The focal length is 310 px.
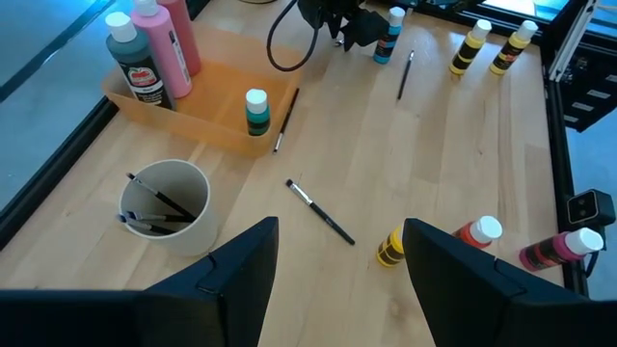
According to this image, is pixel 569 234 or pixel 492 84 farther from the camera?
pixel 492 84

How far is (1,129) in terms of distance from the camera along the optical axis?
4.619 ft

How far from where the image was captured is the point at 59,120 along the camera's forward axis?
1460 millimetres

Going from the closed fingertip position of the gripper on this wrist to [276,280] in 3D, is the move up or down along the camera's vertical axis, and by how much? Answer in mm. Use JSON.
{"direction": "down", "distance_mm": 112}

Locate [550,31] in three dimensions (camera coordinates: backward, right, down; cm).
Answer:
(-66.6, 51.7, -31.4)

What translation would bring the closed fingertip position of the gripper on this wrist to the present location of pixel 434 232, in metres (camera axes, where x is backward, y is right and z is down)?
(0.019, 0.026, -0.003)

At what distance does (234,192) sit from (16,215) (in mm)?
269

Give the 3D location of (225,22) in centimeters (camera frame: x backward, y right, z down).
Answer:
(-62.6, -17.4, -31.1)

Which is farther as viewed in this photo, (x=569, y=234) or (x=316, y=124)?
(x=316, y=124)

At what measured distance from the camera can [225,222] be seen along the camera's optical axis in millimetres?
426

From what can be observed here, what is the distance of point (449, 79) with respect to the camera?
608mm

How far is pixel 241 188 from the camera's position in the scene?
1.486 feet

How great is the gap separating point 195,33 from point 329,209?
0.38 meters

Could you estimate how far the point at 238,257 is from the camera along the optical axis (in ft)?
0.24

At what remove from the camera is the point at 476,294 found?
66mm

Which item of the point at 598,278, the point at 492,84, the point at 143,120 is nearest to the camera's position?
the point at 143,120

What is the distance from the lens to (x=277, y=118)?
0.48 m

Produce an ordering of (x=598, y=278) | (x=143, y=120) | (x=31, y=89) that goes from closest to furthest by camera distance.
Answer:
1. (x=143, y=120)
2. (x=598, y=278)
3. (x=31, y=89)

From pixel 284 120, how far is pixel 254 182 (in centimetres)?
12.6

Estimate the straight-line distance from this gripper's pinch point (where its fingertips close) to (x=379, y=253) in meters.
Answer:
0.33

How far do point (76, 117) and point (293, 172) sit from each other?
1.51 m

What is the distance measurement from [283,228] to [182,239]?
15.2 centimetres

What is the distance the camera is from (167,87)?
464 millimetres

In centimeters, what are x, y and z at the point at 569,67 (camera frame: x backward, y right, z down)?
(-70.5, 58.9, -24.8)

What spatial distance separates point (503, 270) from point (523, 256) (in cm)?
45.7

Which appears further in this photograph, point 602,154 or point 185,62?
point 602,154

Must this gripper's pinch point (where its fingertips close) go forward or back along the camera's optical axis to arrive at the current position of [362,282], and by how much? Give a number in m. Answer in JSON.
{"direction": "forward", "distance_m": 0.294}
